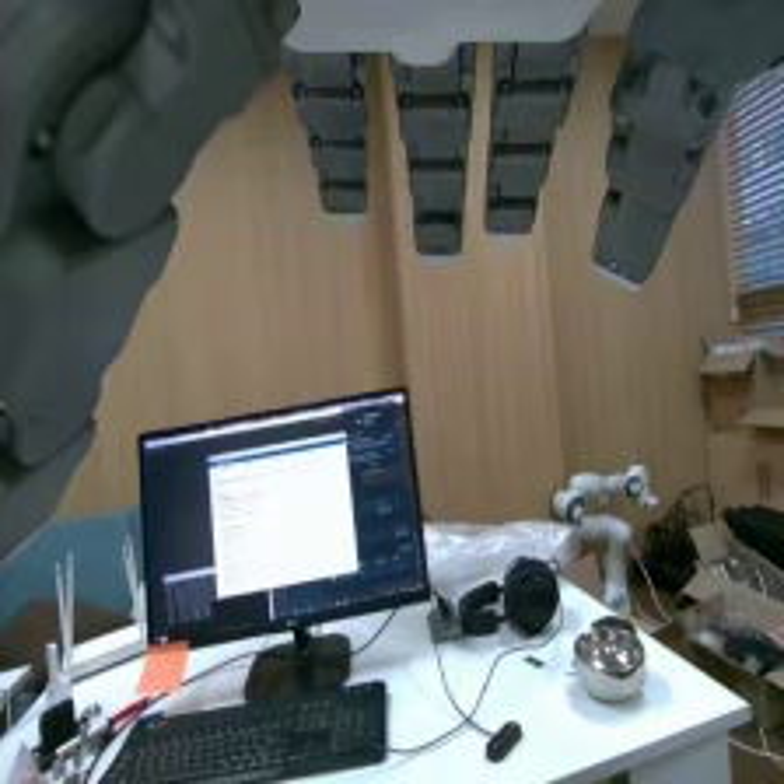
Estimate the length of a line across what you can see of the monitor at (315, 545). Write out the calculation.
True span ≈ 54.2 cm
Edge pixels: (144, 565), (422, 533)
Span in pixels = sqrt((422 - 144)^2 + (565 - 533)^2) = 280 px
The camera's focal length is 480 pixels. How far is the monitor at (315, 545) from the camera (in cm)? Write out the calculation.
Distance from the camera = focal length * true span / span in pixels = 480 * 54.2 / 280 = 92.9 cm
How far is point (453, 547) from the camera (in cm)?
102.9
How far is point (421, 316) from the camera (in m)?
2.591
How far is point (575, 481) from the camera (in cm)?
262.8
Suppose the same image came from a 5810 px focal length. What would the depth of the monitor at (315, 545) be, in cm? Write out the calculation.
Distance from the camera = focal length * true span / span in pixels = 5810 * 54.2 / 280 = 1124.7 cm
